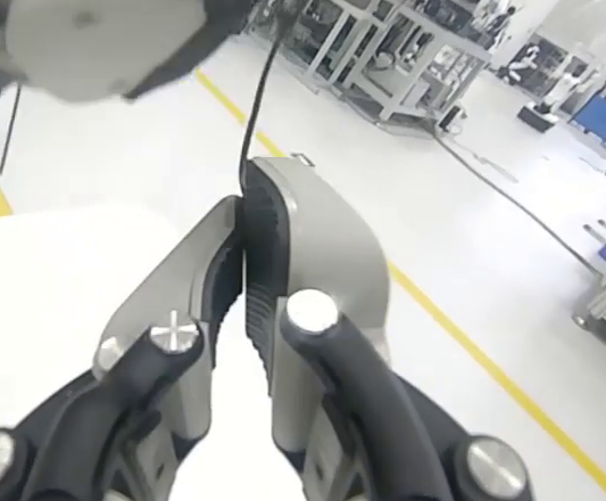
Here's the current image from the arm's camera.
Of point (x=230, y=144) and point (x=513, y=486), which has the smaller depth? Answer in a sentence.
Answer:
Out of point (x=230, y=144) and point (x=513, y=486), closest to the camera is point (x=513, y=486).
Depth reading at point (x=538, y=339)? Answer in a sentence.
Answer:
Point (x=538, y=339) lies at roughly 2.61 metres from the camera.
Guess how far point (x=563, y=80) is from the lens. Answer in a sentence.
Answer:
From the viewpoint of this photo, point (x=563, y=80) is 6.23 metres away.
